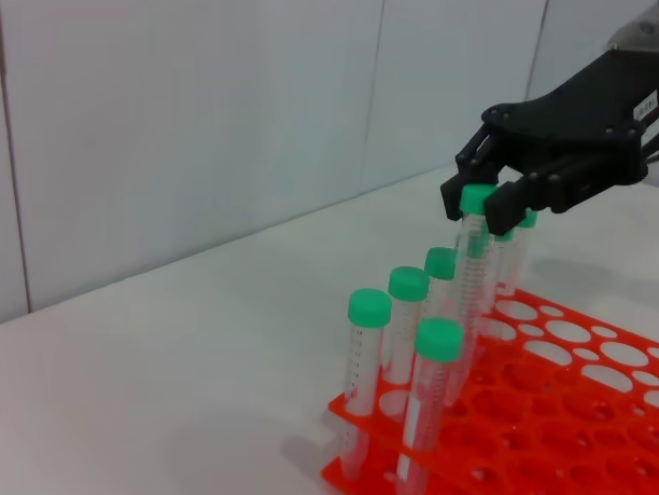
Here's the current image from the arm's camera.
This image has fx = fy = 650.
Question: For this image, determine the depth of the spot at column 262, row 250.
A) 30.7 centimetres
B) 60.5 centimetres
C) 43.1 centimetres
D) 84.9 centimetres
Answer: B) 60.5 centimetres

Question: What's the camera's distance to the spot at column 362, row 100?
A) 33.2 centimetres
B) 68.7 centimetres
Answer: B) 68.7 centimetres

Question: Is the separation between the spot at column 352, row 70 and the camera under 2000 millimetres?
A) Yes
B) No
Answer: A) Yes

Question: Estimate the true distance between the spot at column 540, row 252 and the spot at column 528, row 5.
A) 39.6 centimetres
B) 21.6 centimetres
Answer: A) 39.6 centimetres

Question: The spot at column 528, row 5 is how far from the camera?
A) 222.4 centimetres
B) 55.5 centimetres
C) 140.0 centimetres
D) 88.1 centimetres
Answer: D) 88.1 centimetres

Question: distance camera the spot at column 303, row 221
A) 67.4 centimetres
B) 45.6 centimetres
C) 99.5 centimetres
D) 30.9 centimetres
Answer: A) 67.4 centimetres

